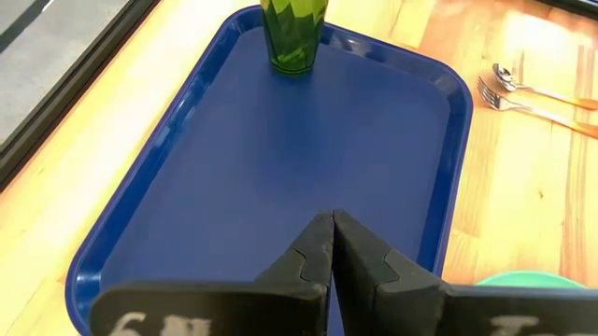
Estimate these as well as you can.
| camera range to the cup | 0.355 m |
| range to the surface at (365,40) | 0.422 m |
| distant one of the surface at (169,215), the surface at (533,99) | the surface at (533,99) |
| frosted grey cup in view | no |
